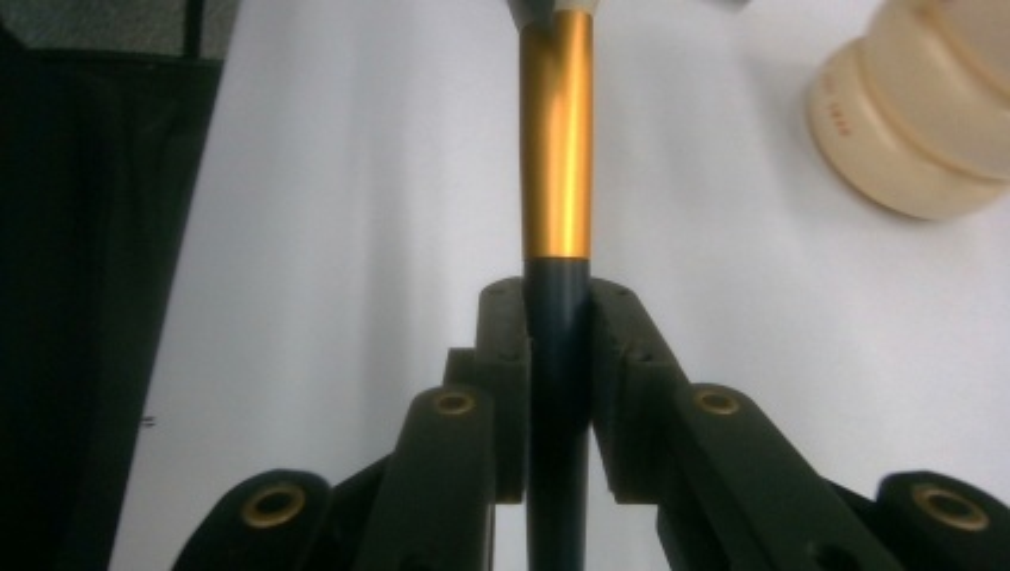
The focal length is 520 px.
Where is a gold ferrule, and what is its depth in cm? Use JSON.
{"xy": [556, 51], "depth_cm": 8.4}
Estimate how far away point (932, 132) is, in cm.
20.7
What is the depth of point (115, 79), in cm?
29.9
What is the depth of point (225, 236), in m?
0.170
